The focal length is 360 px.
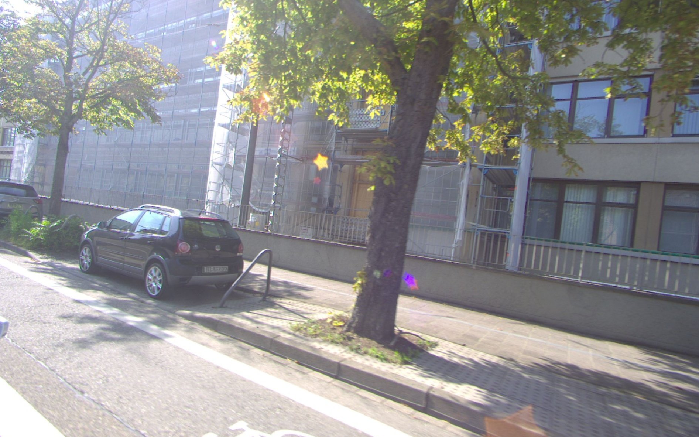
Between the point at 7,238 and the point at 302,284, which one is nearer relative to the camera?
the point at 302,284

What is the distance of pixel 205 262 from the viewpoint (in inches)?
253

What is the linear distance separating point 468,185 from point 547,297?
6025 millimetres

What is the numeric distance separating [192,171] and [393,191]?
2392 cm

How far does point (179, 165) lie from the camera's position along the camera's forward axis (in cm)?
2619

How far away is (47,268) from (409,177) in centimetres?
770

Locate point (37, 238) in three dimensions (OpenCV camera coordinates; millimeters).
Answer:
(-7669, 475, 8970)

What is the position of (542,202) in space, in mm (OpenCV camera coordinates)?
(8462, -662, 15991)

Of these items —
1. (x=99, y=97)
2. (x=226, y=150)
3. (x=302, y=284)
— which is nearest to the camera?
(x=302, y=284)

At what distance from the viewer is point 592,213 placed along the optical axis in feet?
49.2

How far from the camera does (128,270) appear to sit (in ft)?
21.7

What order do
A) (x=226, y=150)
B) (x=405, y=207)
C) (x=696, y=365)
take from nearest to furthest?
1. (x=405, y=207)
2. (x=696, y=365)
3. (x=226, y=150)

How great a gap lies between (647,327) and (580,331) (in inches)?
40.9

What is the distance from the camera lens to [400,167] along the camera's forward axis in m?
4.70

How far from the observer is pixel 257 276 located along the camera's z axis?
905cm

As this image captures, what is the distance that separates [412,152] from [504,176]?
10.1 metres

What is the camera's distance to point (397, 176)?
4691 millimetres

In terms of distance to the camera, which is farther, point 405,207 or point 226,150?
point 226,150

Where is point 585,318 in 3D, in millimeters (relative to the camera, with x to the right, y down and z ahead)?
(4521, 1852, 6931)

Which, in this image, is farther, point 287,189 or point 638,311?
point 287,189

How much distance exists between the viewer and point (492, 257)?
643 inches

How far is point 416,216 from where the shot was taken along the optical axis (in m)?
13.7

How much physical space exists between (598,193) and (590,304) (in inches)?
391
